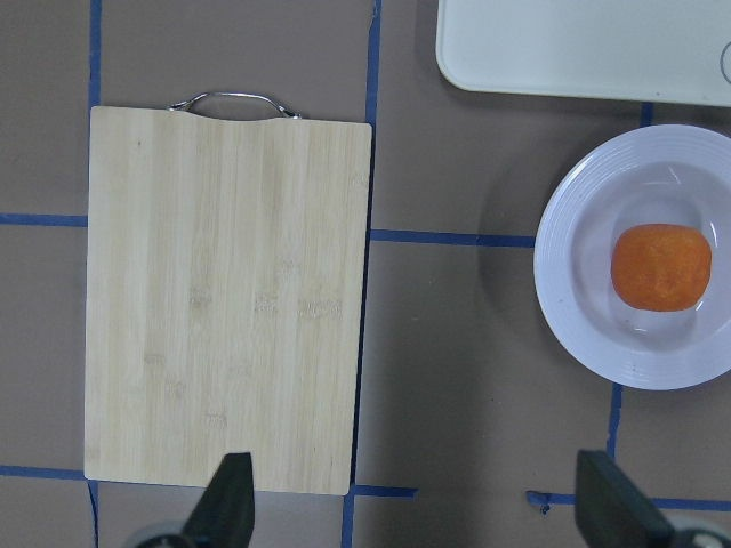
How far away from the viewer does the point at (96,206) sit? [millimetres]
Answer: 455 millimetres
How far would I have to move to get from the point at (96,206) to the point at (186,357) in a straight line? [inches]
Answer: 6.0 inches
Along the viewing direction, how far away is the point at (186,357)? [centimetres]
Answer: 46.4 centimetres
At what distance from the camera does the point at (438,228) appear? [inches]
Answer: 18.5 inches
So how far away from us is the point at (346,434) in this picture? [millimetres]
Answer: 473 millimetres
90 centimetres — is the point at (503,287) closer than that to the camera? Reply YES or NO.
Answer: YES
